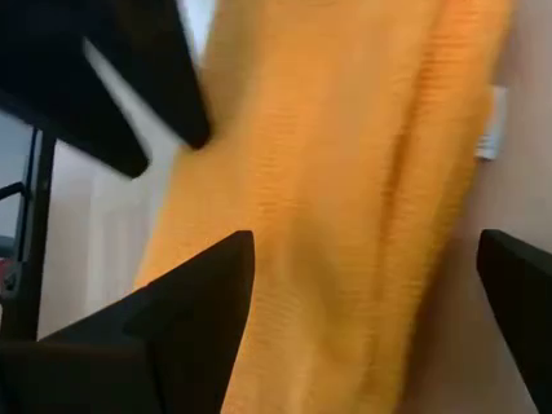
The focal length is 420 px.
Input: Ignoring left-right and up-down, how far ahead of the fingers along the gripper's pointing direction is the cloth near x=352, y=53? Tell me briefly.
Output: 1.0 in more.
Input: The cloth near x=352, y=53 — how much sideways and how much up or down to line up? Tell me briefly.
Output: Just 0.3 in to the left and 1.9 in up.
